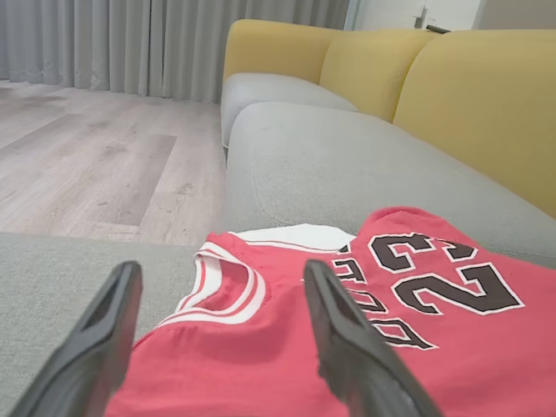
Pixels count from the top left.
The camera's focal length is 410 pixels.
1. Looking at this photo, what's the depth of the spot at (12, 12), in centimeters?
300.2 cm, roughly.
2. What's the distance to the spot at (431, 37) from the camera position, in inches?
It's roughly 62.0 in from the lens.
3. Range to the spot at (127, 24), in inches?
Somewhere near 125.2 in.
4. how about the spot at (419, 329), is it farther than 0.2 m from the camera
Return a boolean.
True
